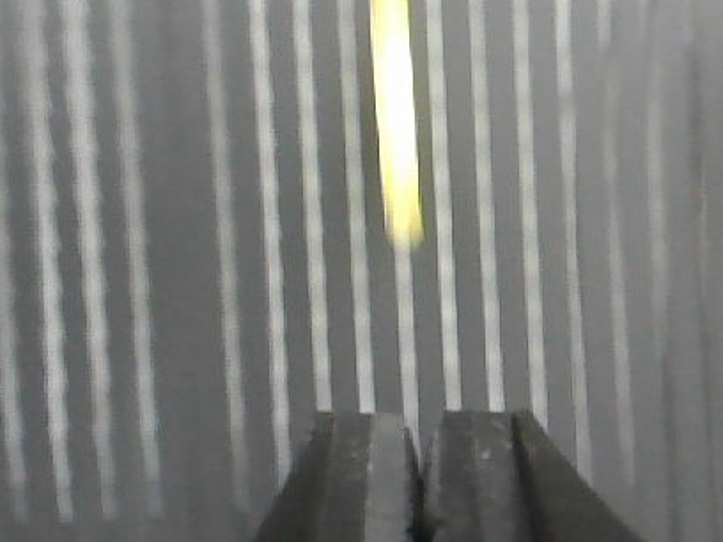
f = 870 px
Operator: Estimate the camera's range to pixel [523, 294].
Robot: It's 32.2 cm away.
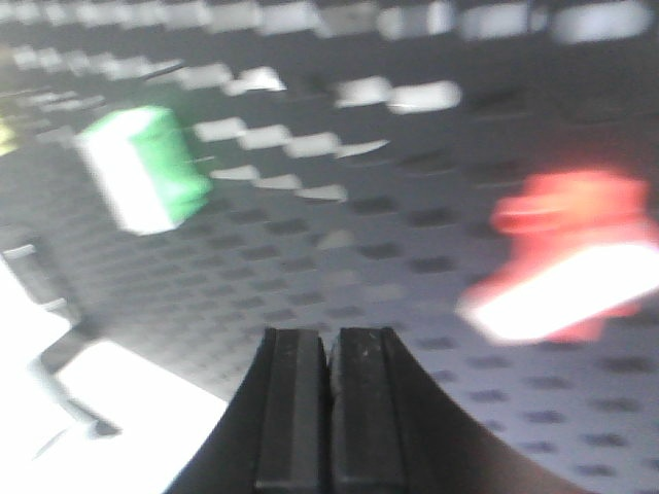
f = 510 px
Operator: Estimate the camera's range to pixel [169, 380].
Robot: It's 32.6 cm away.
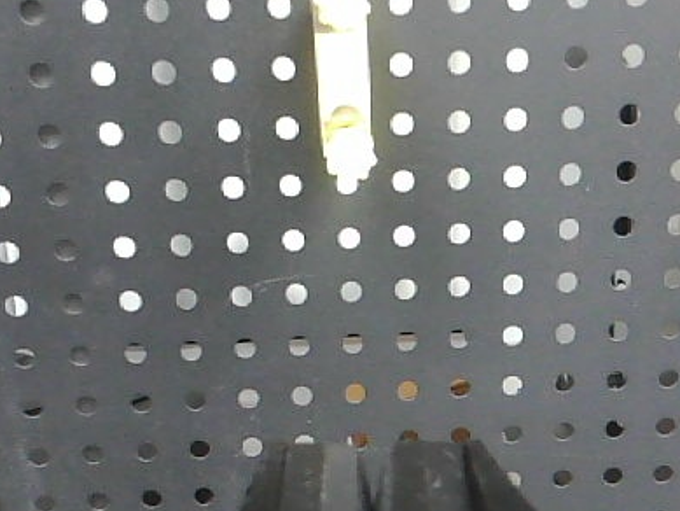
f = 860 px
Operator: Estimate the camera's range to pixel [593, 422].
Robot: It's 26.4 cm away.
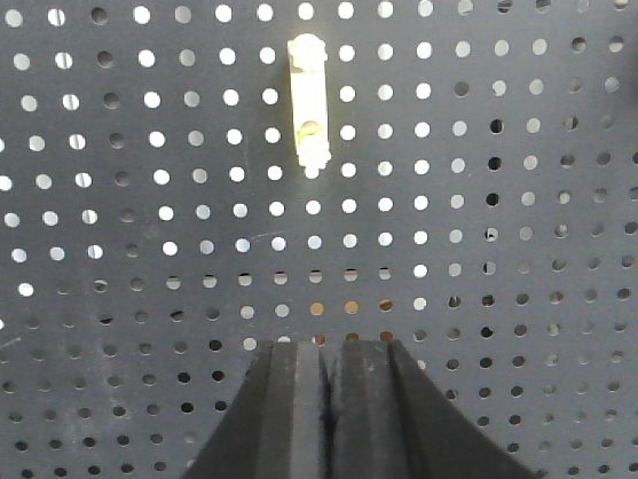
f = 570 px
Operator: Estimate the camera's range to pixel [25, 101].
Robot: It's 23.0 cm away.
